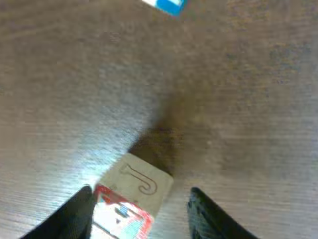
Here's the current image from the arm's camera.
Comparing how far pixel x=2, y=216 and pixel x=309, y=88 are from the camera, the farther is pixel x=2, y=216.
Comparing how far pixel x=311, y=44 and the red-lettered wooden cube @ x=143, y=179 are from the camera, the farther is the red-lettered wooden cube @ x=143, y=179.
Comparing how far pixel x=202, y=27 and pixel x=3, y=122 are from the camera, the farther is pixel x=3, y=122.
